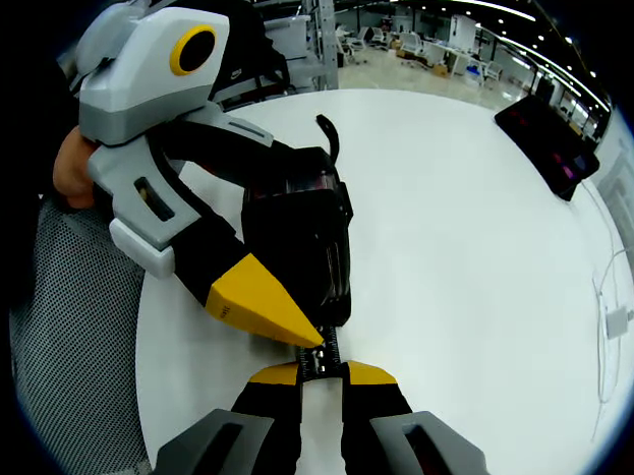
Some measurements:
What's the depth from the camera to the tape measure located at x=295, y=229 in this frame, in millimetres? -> I'd say 94 mm.
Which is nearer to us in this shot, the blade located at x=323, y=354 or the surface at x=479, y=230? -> It looks like the blade located at x=323, y=354 is nearer.
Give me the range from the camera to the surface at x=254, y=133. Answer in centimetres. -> 14.1 cm or so.
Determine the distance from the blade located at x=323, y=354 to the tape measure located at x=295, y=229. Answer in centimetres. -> Just about 6.5 cm.
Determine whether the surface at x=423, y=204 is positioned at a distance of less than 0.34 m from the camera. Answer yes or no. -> yes
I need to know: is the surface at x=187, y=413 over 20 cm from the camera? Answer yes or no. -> no
